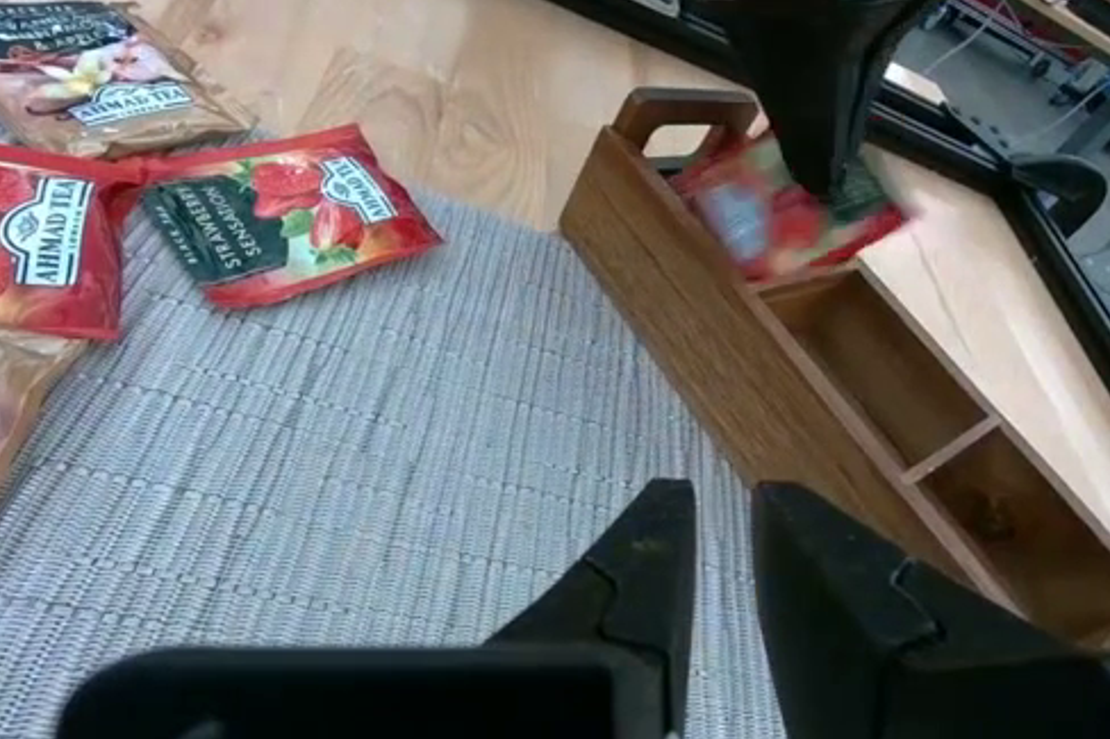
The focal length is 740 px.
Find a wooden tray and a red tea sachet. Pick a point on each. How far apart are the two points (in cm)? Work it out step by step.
Wooden tray: pixel (840, 410), depth ≈ 22.0 cm
Red tea sachet: pixel (285, 214), depth ≈ 22.6 cm
Gap in the image plane ≈ 18.0 cm
Depth gap = 22.6 - 22.0 = 0.6 cm
Straight-line distance = √(gap in the image plane² + depth gap²) = √(18.0² + 0.6²) = 18.0 cm
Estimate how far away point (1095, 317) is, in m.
0.449
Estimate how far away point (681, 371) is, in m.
0.256
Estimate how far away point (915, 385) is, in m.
0.273
